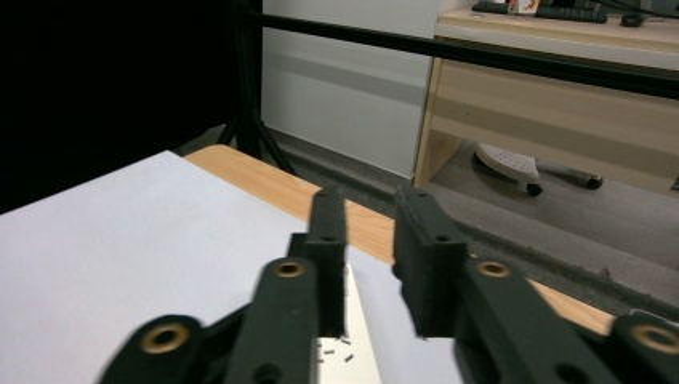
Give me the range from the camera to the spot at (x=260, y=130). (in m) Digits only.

1.49

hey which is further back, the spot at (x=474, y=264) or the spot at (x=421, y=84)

spot at (x=421, y=84)

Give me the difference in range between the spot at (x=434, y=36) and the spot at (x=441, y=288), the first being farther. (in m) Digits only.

1.14

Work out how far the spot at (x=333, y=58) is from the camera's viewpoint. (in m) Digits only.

1.54

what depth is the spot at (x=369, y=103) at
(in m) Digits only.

1.53

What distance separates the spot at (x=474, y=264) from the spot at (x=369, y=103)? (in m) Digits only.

1.52

